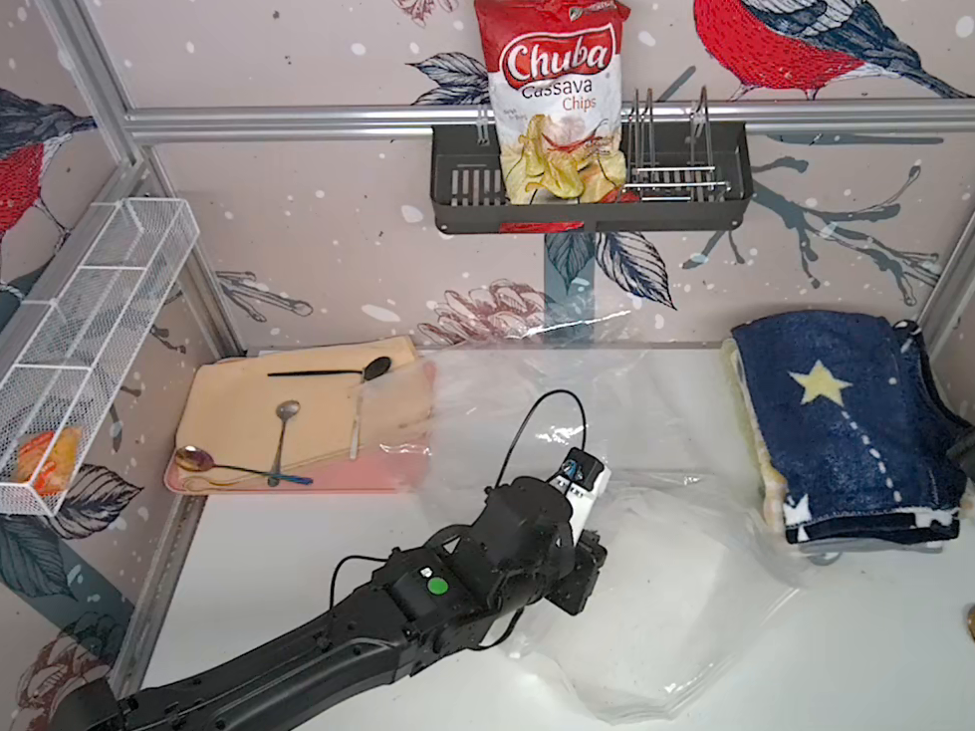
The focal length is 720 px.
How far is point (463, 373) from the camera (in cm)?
119.2
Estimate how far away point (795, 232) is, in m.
1.15
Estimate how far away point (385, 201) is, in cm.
108.9
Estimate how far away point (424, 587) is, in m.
0.55
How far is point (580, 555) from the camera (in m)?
0.68
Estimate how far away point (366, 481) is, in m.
1.06
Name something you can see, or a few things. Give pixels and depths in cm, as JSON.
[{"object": "red Chuba chips bag", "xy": [555, 83], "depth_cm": 83.1}, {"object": "black spoon", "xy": [375, 367], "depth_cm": 120.3}, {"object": "silver white-handled spoon", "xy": [362, 384], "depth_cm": 116.6}, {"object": "pink tray", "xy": [348, 414], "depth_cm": 114.6}, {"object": "beige wooden cutting board", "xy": [352, 396], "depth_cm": 116.7}]
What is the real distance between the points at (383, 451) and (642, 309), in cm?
49.7
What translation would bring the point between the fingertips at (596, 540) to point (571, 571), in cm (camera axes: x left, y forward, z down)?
3.1, -9.6, 1.2
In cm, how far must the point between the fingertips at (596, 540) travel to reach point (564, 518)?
20.5
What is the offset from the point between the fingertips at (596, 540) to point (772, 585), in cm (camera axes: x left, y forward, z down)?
-20.1, 3.5, 5.7
